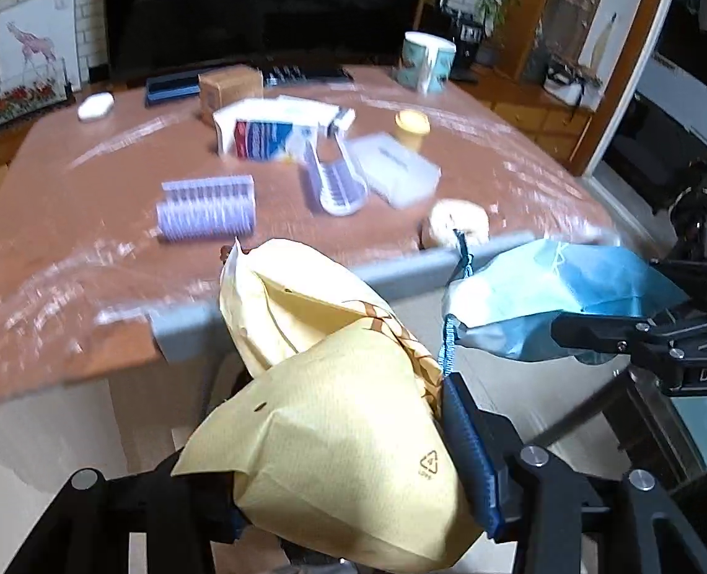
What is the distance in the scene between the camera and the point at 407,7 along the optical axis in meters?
1.25

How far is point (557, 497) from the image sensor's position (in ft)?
0.19

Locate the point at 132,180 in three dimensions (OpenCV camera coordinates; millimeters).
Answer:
(-209, -101, 307)

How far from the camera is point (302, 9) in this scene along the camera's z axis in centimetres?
113.0

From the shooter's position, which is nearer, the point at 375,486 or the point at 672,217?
the point at 375,486

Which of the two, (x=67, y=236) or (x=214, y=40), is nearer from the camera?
(x=67, y=236)

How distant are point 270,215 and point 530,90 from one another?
2.18m

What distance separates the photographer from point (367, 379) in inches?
3.55

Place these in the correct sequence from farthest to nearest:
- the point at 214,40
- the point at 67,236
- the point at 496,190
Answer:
the point at 214,40 → the point at 496,190 → the point at 67,236

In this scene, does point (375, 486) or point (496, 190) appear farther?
point (496, 190)

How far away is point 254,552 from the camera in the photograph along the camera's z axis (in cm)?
42.4

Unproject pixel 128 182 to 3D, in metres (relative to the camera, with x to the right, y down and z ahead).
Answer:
(-0.212, -0.099, 0.304)

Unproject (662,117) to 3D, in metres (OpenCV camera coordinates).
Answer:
(2.568, -1.437, 2.155)

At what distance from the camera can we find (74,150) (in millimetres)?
335

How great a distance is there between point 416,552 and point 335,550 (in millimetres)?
18

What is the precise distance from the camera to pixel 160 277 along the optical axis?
0.791 ft

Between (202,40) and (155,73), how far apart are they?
20.8cm

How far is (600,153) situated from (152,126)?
2712 mm

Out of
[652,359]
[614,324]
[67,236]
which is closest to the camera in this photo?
[652,359]

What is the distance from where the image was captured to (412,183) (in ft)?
1.04

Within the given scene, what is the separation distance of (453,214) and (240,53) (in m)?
1.30

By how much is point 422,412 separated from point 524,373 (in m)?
1.25

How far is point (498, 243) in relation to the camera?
0.937 ft
